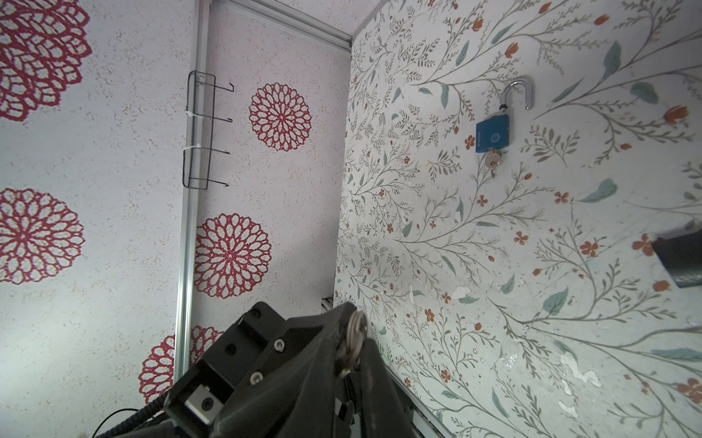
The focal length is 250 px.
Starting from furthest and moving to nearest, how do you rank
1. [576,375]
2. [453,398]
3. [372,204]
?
[372,204]
[453,398]
[576,375]

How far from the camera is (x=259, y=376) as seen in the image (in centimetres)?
13.4

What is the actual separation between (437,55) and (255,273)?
2.056ft

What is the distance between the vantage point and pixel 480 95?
328mm

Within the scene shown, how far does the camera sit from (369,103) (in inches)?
22.86

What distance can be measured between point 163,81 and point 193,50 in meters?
0.095

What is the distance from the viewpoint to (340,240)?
68.2cm

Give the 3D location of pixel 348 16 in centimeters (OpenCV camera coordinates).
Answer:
(-0.1, -48.8, 64.7)

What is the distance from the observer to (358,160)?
0.611 metres

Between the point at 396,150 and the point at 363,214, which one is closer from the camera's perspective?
the point at 396,150

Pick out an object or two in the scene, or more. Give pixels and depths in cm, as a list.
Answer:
- key (351,345): 10.2 cm

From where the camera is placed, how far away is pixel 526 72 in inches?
10.99

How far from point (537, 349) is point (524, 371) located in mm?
29

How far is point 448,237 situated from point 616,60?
234 millimetres

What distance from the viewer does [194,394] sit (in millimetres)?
132

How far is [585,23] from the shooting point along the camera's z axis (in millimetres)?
235

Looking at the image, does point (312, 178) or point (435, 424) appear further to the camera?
point (312, 178)

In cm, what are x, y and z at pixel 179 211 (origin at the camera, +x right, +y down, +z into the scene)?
(-40.0, -0.3, 57.9)
